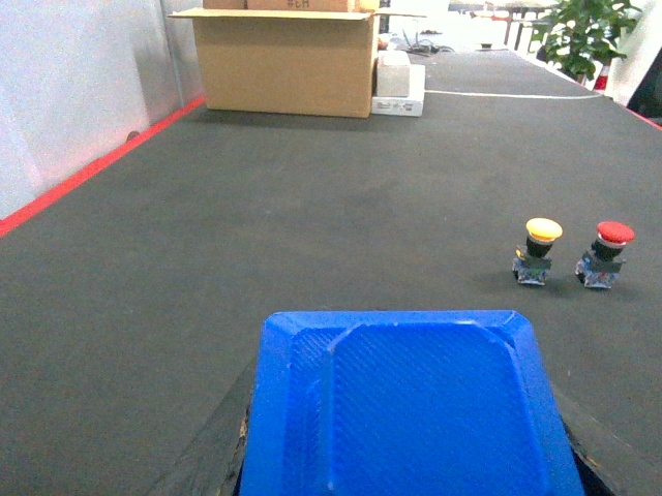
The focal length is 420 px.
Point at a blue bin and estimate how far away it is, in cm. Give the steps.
Position in the image: (380, 403)
Opposite edges: (252, 403), (554, 403)
Size in the image = 554 − 252 = 302 px
Physical size ≈ 4.8 cm
Distance = focal length × physical size / size in the image = 420 × 4.8 / 302 = 6.7 cm
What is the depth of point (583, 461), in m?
0.064
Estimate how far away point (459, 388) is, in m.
0.065
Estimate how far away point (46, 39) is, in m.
0.731
